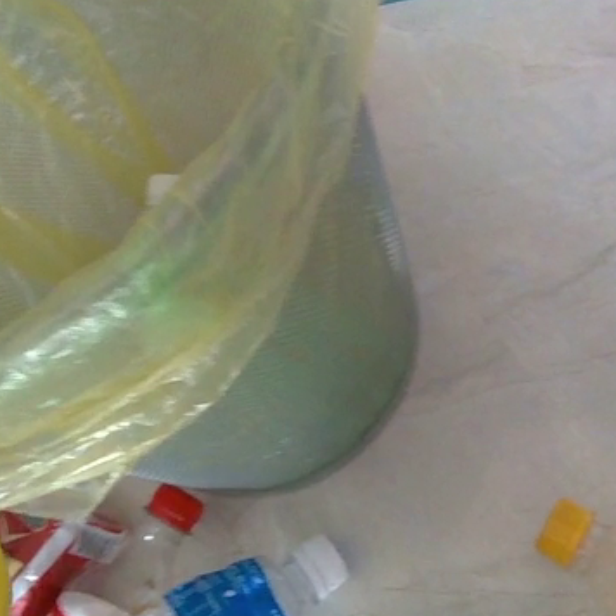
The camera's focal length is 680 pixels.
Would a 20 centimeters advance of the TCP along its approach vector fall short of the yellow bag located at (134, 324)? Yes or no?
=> No.
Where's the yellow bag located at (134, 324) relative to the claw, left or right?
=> Left.
